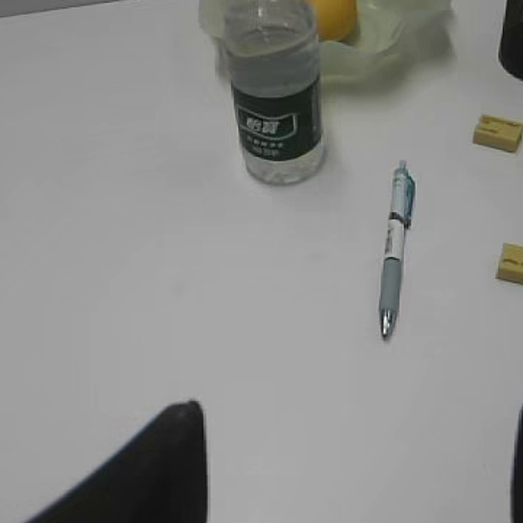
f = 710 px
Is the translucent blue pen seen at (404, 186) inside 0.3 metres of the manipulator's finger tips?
no
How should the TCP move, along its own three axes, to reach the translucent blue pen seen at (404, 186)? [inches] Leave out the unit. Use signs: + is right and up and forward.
1.5, -2.0, 14.8
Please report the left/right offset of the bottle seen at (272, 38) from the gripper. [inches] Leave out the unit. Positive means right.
-1.8
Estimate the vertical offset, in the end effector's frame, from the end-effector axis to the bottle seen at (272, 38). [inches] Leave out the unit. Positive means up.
1.9
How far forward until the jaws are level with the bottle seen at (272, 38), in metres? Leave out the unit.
0.337
